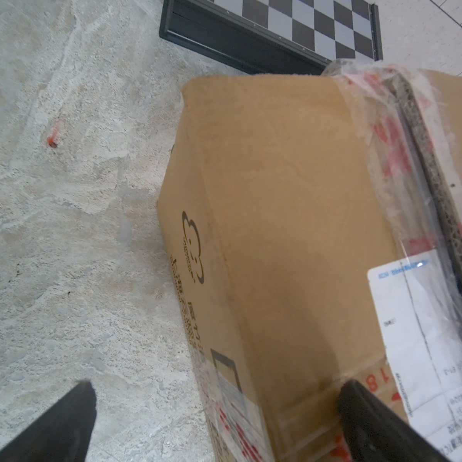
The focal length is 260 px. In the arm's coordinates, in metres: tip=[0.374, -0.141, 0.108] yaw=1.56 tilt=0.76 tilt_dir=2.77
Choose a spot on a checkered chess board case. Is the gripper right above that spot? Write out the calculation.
Checkered chess board case: at (263, 35)
Spot straight below the gripper: (165, 353)
Error right in the image ≈ 0.072 m
Error up in the image ≈ 0.260 m
Image right, in the arm's axes = (cos(yaw), sin(yaw)) = (cos(1.56), sin(1.56)) = (0.011, 1.000)
Image up, in the arm's axes = (-sin(yaw), cos(yaw)) = (-1.000, 0.011)
Move = error right × image right + error up × image up = 0.072 × (0.011, 1.000) + 0.260 × (-1.000, 0.011) = (-0.259, 0.075) m
New position = tip + move = (0.374, -0.141) + (-0.259, 0.075) = (0.115, -0.066) m
Length of the move = √((-0.259)² + 0.075²) = 0.270 m
Lined up (within 0.02 m)? 0.270 ≥ 0.02, so no
